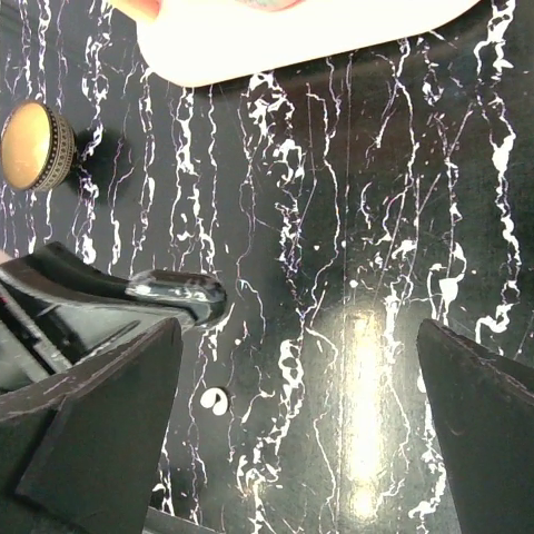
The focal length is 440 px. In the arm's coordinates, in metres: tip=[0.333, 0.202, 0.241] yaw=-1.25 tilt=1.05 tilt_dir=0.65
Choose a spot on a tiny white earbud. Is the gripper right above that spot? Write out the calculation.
Tiny white earbud: pixel (214, 399)
Where the gripper would land: (441, 318)
Gap right in the picture ≈ -0.226 m
Gap up in the picture ≈ -0.082 m
Picture right, in the arm's axes = (cos(yaw), sin(yaw)) = (cos(-1.25), sin(-1.25)) = (0.315, -0.949)
Picture up, in the arm's axes = (-sin(yaw), cos(yaw)) = (0.949, 0.315)
Move = gap right · picture right + gap up · picture up = -0.226 · (0.315, -0.949) + (-0.082) · (0.949, 0.315) = (-0.149, 0.189) m
Target = tip + move = (0.333, 0.202) + (-0.149, 0.189) = (0.184, 0.391) m
Distance to move = √((-0.149)² + 0.189²) = 0.241 m
Lined up (within 0.02 m)? 0.241 ≥ 0.02, so no
